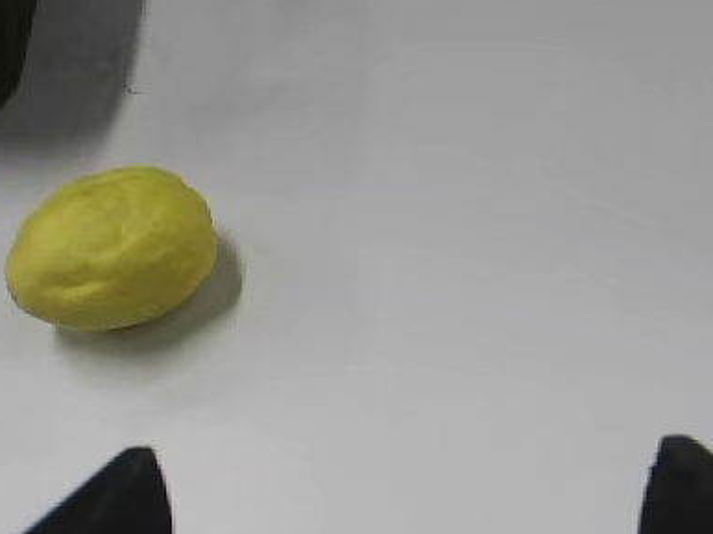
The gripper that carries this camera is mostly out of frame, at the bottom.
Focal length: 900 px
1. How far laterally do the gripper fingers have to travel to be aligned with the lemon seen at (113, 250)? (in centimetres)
left by 10.8 cm
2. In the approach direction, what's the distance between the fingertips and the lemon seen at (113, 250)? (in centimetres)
about 22.5 cm
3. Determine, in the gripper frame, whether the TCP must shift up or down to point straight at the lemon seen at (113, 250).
down
